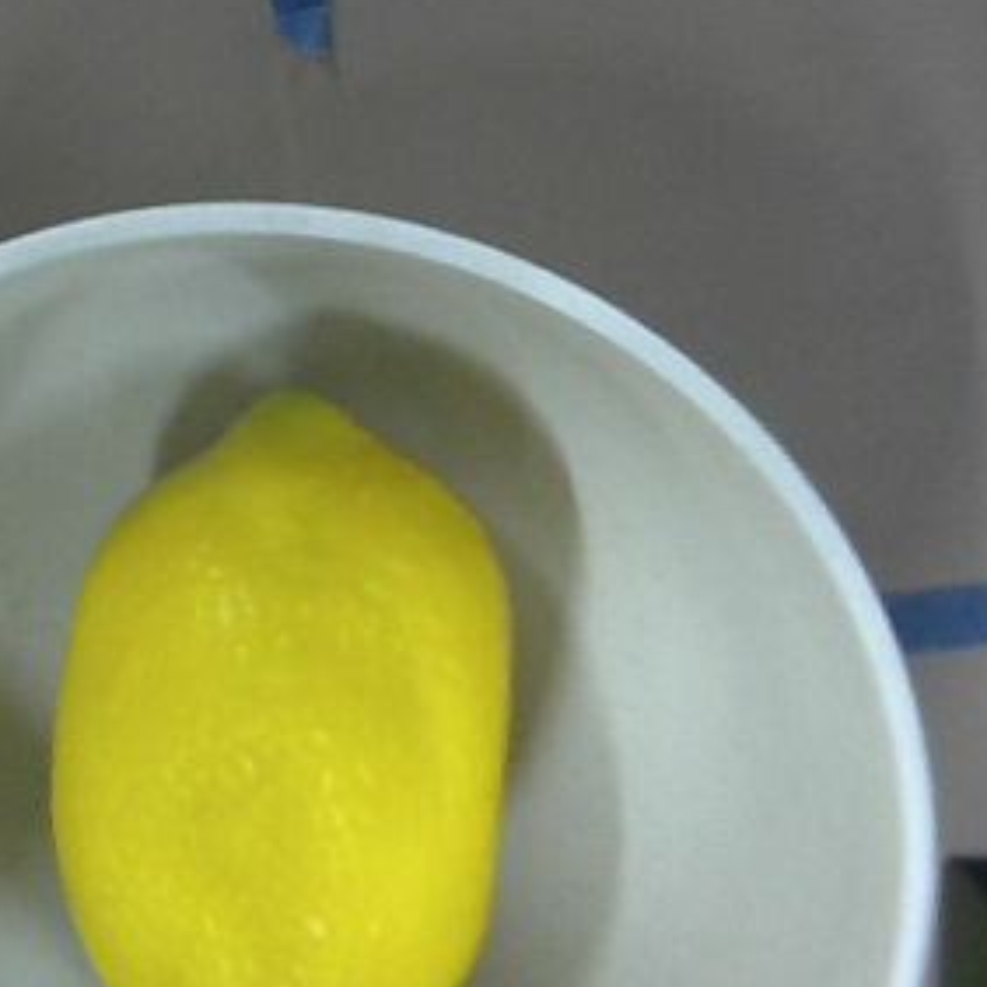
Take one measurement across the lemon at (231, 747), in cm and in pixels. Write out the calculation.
Actual size ≈ 5.7 cm
Endpoints: (53, 725), (505, 781)
Apparent size = √((505 - 53)² + (781 - 725)²) = 455 px
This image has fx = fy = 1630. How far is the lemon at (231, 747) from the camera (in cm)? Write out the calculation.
Depth = focal length · actual size / apparent size = 1630 · 5.7 / 455 = 20.4 cm
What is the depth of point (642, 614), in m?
0.235
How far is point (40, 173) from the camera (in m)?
0.242
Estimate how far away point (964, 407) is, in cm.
24.1
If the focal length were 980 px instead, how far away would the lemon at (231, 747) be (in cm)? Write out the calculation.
Depth = focal length · actual size / apparent size = 980 · 5.7 / 455 = 12.3 cm
